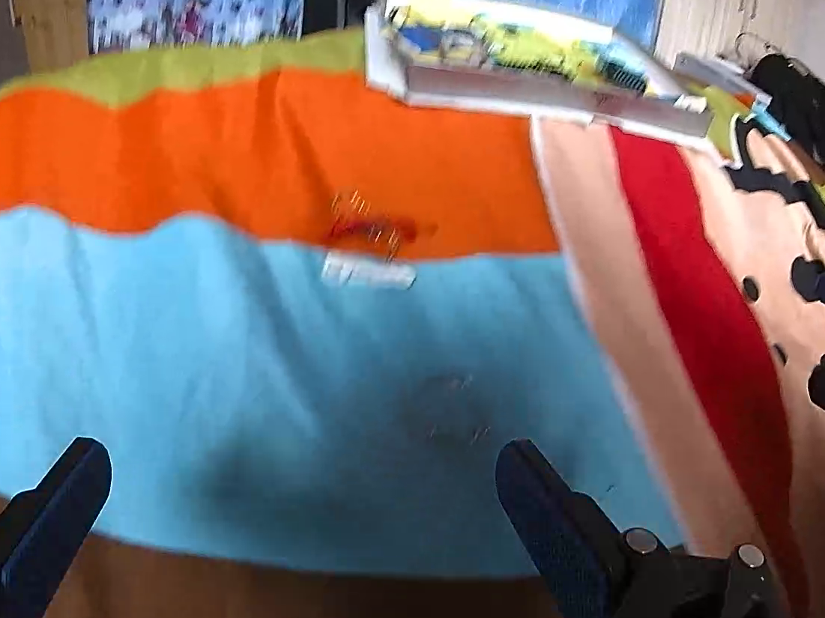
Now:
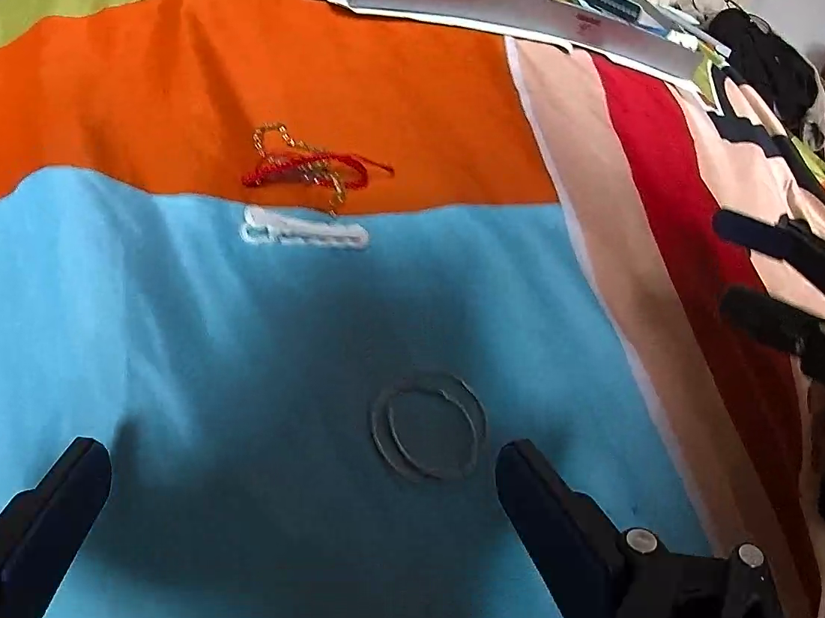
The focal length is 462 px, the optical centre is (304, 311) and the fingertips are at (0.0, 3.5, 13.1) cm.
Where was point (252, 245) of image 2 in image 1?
[330, 283]
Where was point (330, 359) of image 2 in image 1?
[381, 362]
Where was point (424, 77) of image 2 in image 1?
[463, 155]
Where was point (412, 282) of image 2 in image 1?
[446, 311]
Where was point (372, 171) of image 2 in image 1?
[421, 228]
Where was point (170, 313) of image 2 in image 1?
[272, 330]
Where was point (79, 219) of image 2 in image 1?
[205, 255]
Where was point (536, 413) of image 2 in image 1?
[534, 415]
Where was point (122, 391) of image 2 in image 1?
[240, 379]
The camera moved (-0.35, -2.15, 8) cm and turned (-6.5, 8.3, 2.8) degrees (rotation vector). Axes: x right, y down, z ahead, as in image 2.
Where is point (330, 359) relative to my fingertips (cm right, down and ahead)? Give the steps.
Same point in image 1: (381, 362)
Lens distortion: small
Corrected for the turn = (381, 362) rotated by (6.5, -8.3, -2.8) degrees = (314, 307)
Parallax in y = 307 - 359 = -52 px
Pixels from centre = 307 - 311 = -4 px
Depth = (focal length * move down - pixels from centre * move ahead) / parallax = (462 * (-2.15) - (-4) * 8) / (-52) = (-993.3 - (-32)) / (-52) = -961.3 / (-52) = 18.5 cm
Right of the camera = (x - centre x) * depth / focal length = (330 - 304) * 18.5 / 462 = 1.0 cm
Down from the camera = (y - centre y) * depth / focal length = (359 - 311) * 18.5 / 462 = 1.9 cm
From the fingertips = (right, down, depth) - fingertips = (1.0, 1.9, 18.5) - (0.0, 3.5, 13.1) = (1.0, -1.6, 5.4) cm
Between the fingers? no
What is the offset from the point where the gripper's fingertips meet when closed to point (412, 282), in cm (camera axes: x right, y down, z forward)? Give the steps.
Same point in image 1: (446, 311)
Lens distortion: too large to triangulate
Estimated depth ≈ 20.2 cm
Right of the camera = (x - centre x) * depth / focal length = (412 - 304) * 20.2 / 462 = 4.7 cm
Down from the camera = (y - centre y) * depth / focal length = (282 - 311) * 20.2 / 462 = -1.3 cm
From the fingertips = (right, down, depth) - fingertips = (4.7, -1.3, 20.2) - (0.0, 3.5, 13.1) = (4.7, -4.8, 7.1) cm
Between the fingers? no
